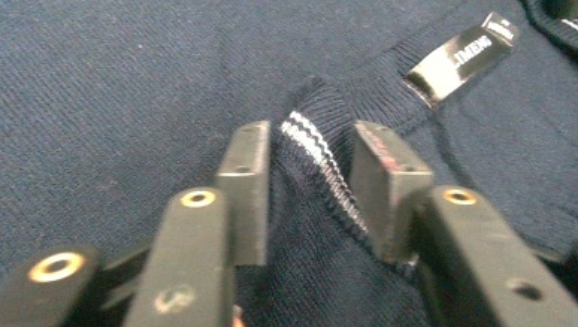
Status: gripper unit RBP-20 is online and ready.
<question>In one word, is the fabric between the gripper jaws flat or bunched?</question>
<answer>Bunched</answer>
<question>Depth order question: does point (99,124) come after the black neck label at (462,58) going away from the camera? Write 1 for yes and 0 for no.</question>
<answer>0</answer>
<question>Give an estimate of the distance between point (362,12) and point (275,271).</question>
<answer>Approx. 11.1 centimetres.</answer>
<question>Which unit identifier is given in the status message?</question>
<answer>RBP-20</answer>
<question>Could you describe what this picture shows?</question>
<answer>The picture shows two gripper jaws on either side of a raised fold of dark blue knitted fabric with a line of white stitching, with a shiny label bearing light lettering sewn on nearby.</answer>
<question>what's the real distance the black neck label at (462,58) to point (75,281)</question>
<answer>Approx. 14.3 centimetres.</answer>
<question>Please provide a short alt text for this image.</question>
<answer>A robotic gripper is positioned over dark navy knitted fabric.</answer>
